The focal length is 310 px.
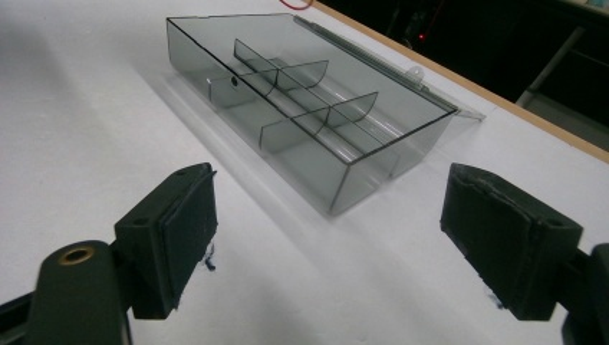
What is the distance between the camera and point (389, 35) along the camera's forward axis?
68.11 inches

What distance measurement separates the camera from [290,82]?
263 millimetres

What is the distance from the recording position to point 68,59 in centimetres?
23.8

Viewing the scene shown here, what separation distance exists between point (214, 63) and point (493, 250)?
7.10 inches

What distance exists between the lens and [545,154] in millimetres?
296

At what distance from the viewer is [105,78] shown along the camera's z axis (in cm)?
23.1

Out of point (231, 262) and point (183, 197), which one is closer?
point (183, 197)

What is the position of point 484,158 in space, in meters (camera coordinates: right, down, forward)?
(0.155, -0.011, 0.266)

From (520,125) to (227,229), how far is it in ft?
1.08

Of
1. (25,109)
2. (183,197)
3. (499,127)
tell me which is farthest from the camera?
(499,127)

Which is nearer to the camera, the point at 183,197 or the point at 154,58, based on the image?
the point at 183,197

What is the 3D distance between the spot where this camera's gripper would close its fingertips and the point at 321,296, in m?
0.06

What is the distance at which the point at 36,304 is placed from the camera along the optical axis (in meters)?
0.05

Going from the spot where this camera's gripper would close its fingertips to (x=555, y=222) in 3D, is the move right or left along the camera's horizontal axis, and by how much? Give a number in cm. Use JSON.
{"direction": "right", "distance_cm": 4.1}

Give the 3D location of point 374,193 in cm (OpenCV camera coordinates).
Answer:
(4.5, 1.4, 20.2)

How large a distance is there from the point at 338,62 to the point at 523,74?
1482 mm

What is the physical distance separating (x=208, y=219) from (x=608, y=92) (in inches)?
65.99

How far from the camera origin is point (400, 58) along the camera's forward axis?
0.41m

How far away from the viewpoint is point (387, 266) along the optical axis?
0.533 feet

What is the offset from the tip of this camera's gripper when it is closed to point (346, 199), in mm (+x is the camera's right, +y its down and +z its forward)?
(15, 8, 60)

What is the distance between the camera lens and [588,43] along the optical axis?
1.19m

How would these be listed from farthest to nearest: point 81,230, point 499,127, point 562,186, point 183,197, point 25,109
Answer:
point 499,127, point 562,186, point 25,109, point 81,230, point 183,197

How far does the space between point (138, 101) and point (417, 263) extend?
0.21 metres

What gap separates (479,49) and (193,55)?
65.13 inches

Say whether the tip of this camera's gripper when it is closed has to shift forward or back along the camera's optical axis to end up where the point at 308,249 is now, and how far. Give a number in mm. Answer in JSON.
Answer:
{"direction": "forward", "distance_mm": 47}

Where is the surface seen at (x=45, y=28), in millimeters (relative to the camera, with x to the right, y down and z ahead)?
(-221, -123, 265)

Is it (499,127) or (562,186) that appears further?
(499,127)
